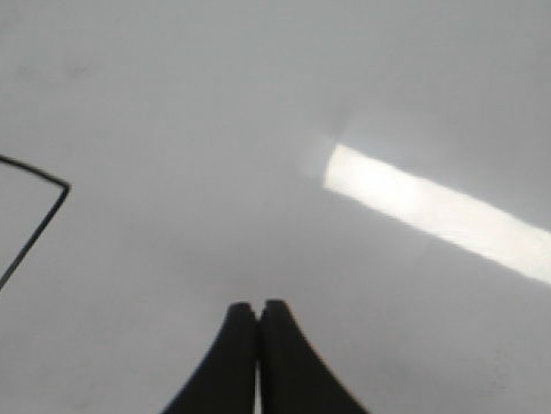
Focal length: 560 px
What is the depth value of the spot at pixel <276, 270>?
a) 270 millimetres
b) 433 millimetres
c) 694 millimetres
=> a
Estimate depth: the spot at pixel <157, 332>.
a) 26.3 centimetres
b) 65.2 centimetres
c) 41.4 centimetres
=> a
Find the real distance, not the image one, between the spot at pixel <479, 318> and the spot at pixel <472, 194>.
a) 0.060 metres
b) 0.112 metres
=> a
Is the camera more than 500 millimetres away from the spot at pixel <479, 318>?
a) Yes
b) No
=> b
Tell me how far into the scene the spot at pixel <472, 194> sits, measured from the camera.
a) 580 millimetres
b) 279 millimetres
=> b
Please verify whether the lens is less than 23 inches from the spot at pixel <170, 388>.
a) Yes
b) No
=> a
